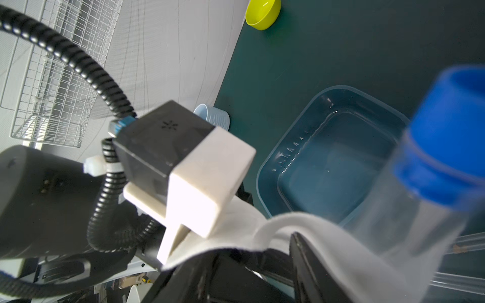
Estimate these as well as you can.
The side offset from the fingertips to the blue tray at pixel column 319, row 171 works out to 13.8 centimetres to the right.
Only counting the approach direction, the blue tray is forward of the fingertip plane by 21.8 centimetres.
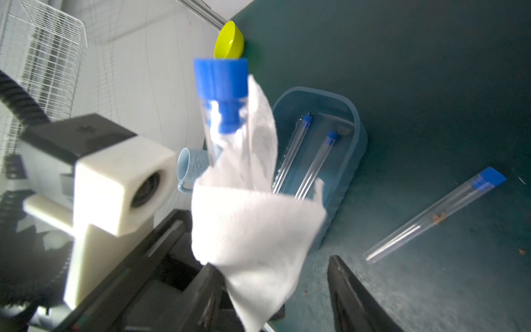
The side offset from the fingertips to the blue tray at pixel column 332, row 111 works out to 10.0 centimetres to the right.
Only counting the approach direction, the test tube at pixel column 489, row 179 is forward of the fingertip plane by 9.3 centimetres.
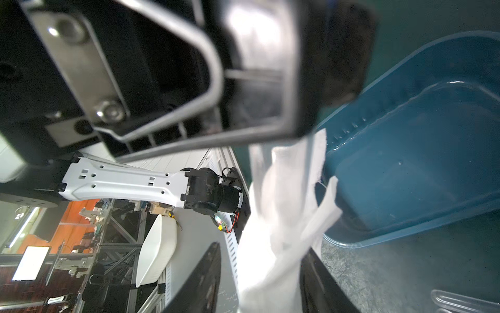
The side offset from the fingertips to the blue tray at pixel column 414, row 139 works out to 21.1 centimetres to the right.
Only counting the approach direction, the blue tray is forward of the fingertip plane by 15.7 centimetres.
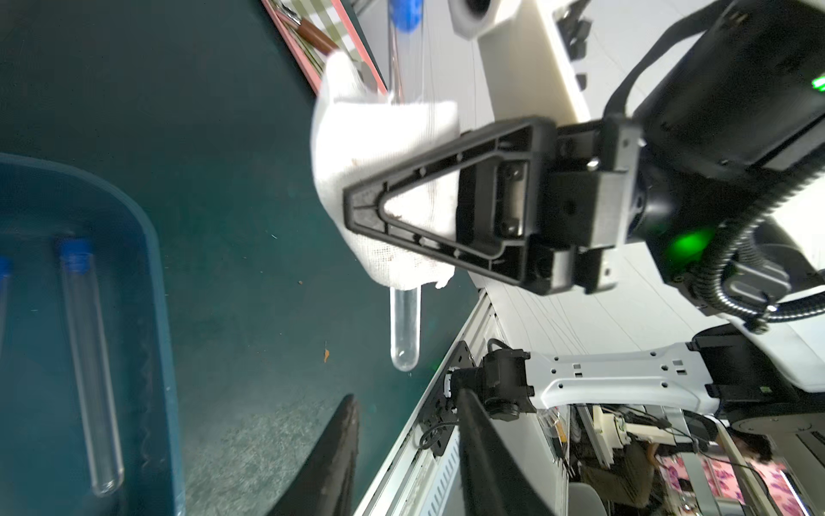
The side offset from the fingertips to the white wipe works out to 1.4 centimetres to the left.
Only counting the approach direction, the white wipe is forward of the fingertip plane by 4.6 centimetres.
